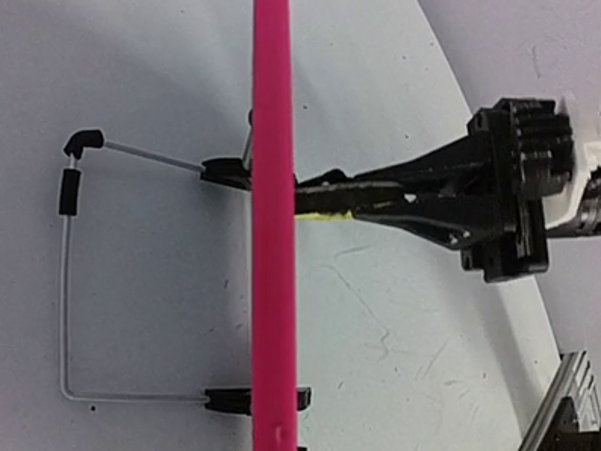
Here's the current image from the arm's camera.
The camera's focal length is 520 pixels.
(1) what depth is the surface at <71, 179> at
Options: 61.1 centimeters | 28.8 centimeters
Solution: 28.8 centimeters
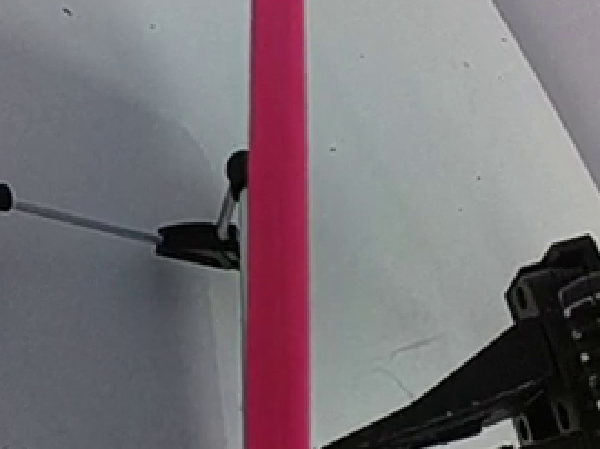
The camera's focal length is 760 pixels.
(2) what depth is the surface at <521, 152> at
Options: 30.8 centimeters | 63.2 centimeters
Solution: 63.2 centimeters
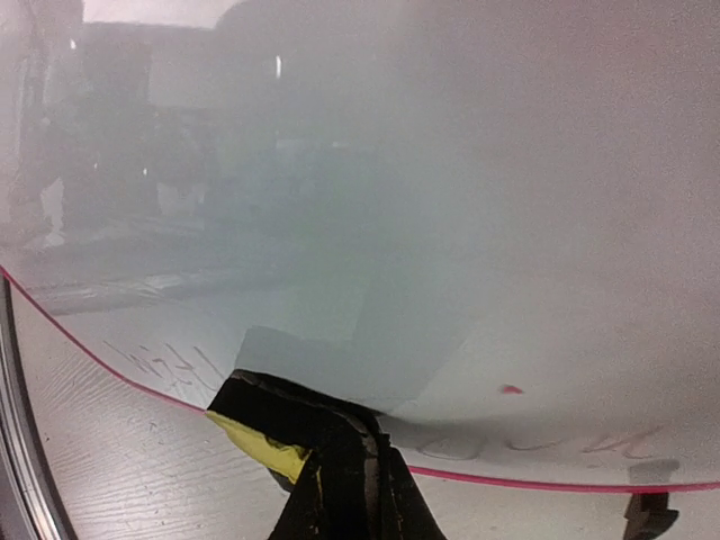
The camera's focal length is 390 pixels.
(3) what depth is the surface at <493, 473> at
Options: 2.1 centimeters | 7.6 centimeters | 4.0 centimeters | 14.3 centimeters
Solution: 14.3 centimeters
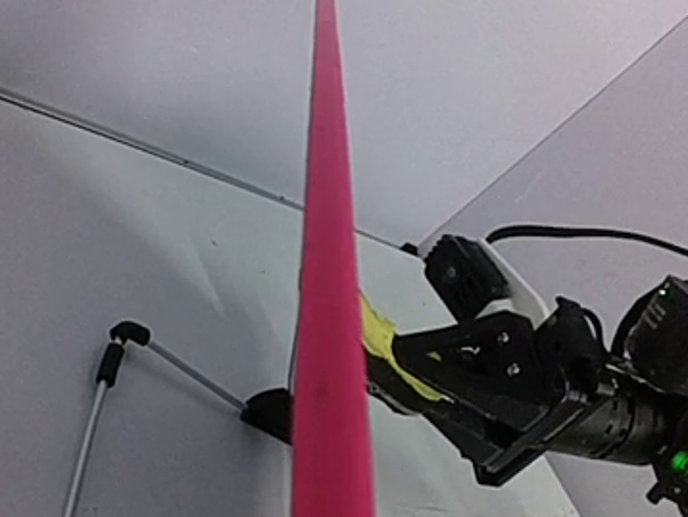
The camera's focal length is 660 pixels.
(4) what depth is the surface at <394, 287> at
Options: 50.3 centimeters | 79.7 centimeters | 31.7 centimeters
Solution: 79.7 centimeters
